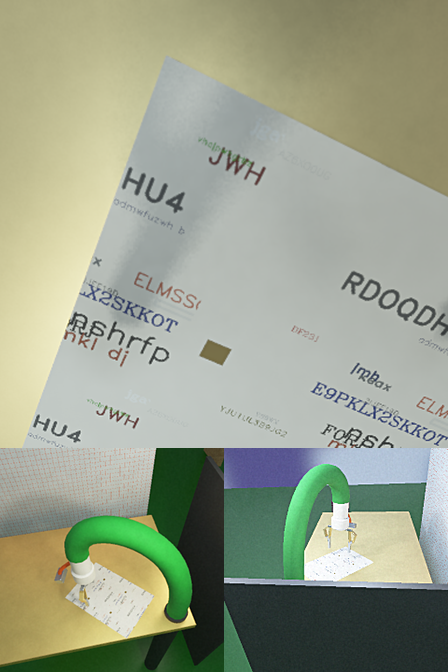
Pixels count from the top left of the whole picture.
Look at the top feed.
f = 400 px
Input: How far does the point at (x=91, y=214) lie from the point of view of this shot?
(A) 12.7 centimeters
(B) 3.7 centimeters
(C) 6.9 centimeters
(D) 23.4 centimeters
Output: (A) 12.7 centimeters
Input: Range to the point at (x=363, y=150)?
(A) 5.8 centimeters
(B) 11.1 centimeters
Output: (B) 11.1 centimeters
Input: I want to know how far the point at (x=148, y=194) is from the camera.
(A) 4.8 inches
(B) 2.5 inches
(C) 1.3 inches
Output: (A) 4.8 inches
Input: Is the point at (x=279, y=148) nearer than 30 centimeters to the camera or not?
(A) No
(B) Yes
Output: (B) Yes
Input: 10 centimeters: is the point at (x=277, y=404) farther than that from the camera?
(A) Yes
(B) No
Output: (A) Yes
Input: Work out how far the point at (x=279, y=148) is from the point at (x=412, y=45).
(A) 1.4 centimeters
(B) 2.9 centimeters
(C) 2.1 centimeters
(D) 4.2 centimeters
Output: (D) 4.2 centimeters
